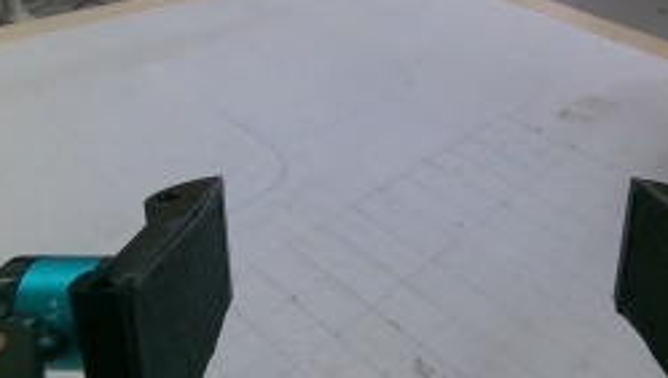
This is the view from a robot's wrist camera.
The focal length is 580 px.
- Hey, which is nearer the camera, the point at (645, 44) or the point at (366, 172)?
= point at (366, 172)
- Estimate the distance from the camera to the point at (430, 258). (in millimeters) Leave out the unit.
= 251
- Relative to the camera, is the point at (342, 341) nearer than the point at (621, 36)?
= yes
- Which of the two, the point at (653, 14) or the point at (610, 92), is further from the camera?
= point at (653, 14)
- How much is the distance from the point at (430, 258) to the point at (621, 36), in millimeters? Leave out the unit.
= 358
- How far is the point at (653, 14) located from the point at (610, 92), in millimeters? Leave out the unit.
= 2468
- The point at (366, 172) from the point at (342, 341), distance, in millimeters? Leave out the unit.
= 107
